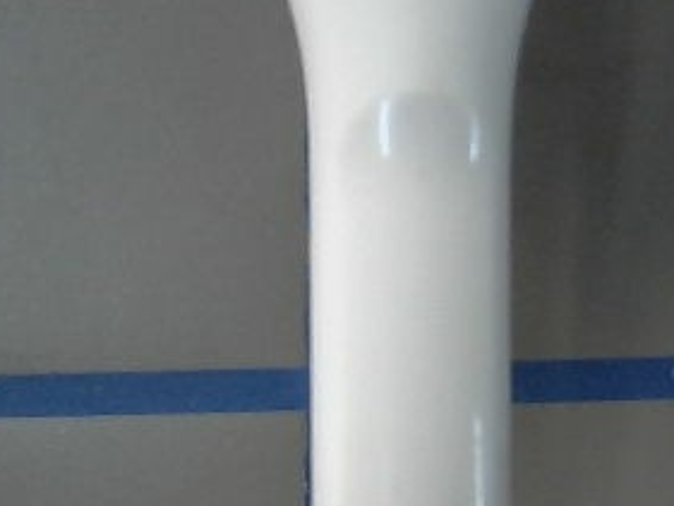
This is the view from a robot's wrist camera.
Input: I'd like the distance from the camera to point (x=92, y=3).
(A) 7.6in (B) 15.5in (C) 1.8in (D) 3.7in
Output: A
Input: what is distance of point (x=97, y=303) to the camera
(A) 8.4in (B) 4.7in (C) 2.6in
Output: A
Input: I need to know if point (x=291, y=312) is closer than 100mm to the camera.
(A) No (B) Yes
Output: A
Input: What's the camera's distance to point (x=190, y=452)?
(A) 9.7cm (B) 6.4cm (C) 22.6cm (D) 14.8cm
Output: C
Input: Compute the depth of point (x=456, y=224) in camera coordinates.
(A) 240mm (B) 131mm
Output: B
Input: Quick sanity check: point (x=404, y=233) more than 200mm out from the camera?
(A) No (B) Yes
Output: A
